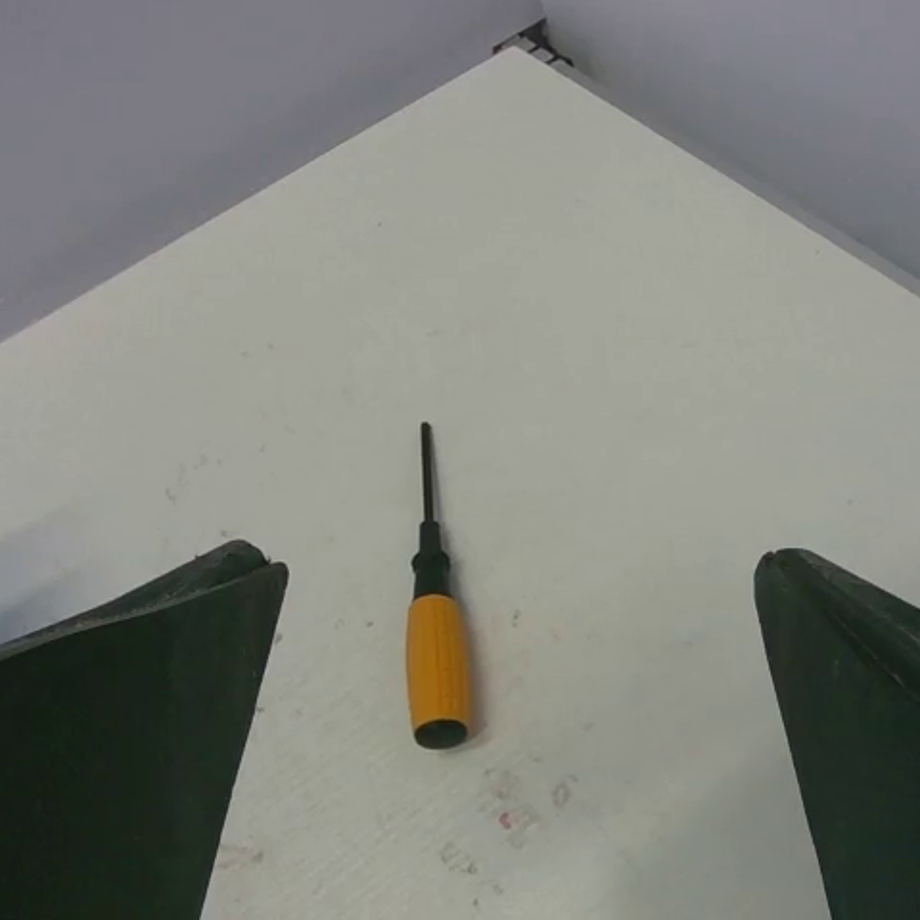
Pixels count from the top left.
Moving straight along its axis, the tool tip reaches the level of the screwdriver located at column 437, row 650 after 58 millimeters.
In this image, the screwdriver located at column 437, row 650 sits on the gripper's left.
